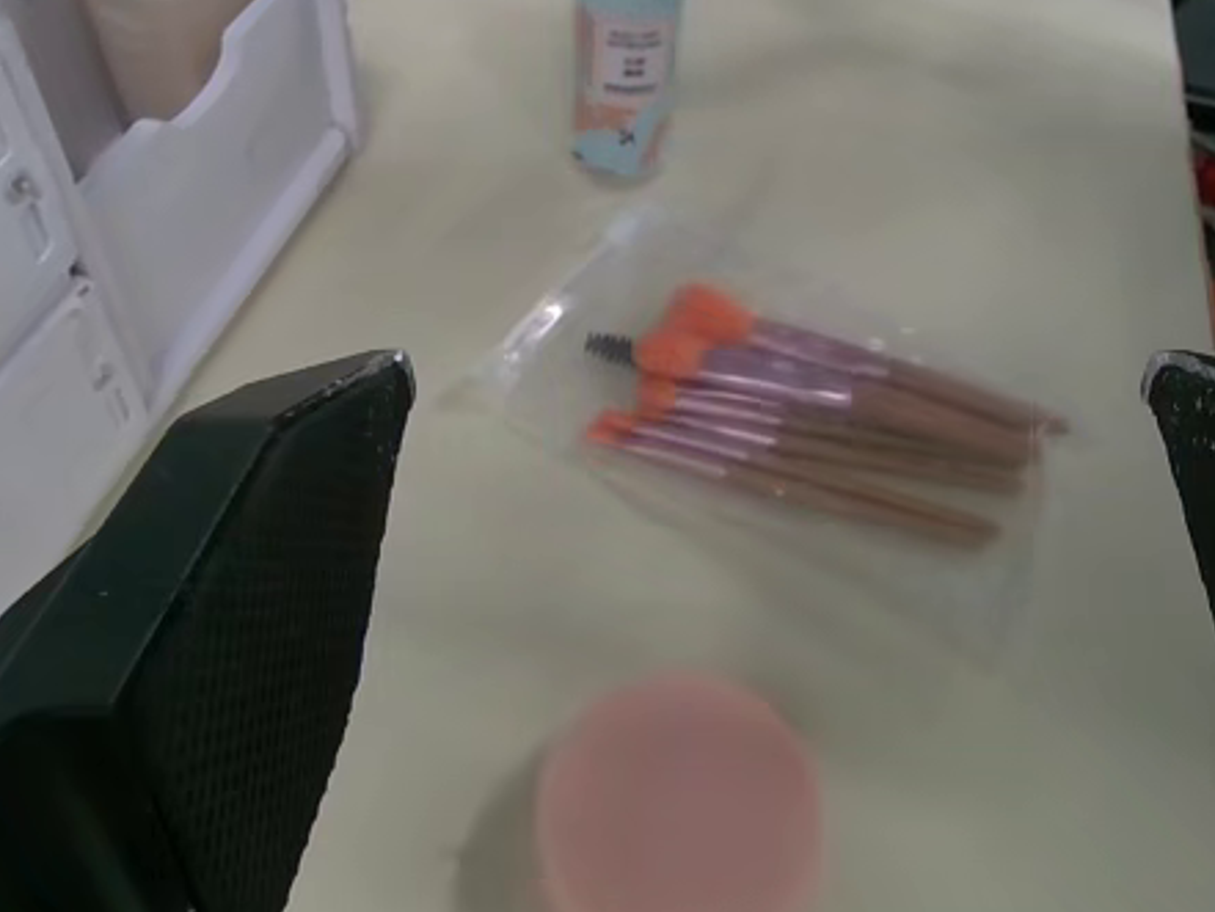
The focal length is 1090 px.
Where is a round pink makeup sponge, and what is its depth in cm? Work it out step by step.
Position in the image: (684, 748)
Endpoints: (538, 821), (819, 821)
Apparent size = 819 - 538 = 281 px
Actual size ≈ 5.5 cm
Depth = focal length * actual size / apparent size = 1090 * 5.5 / 281 = 21.3 cm
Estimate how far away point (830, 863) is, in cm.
21.0
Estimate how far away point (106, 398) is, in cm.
22.8
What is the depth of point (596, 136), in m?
0.334
